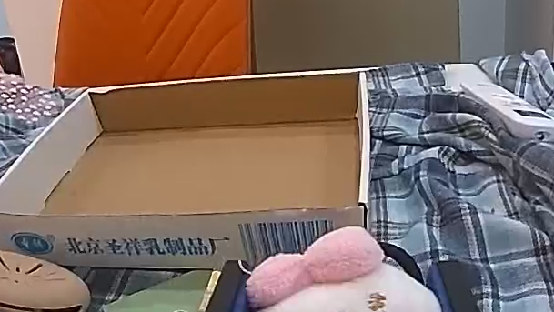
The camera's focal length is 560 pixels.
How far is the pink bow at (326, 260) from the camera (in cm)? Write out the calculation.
True size ≈ 2.7 cm
Edges: (247, 287), (377, 244)
Size in pixels = √((377 - 247)² + (287 - 244)²) = 137 px
Depth = focal length × true size / size in pixels = 560 × 2.7 / 137 = 11.0 cm
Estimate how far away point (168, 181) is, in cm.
39.0
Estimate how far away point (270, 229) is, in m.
0.284
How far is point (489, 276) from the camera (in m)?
0.276
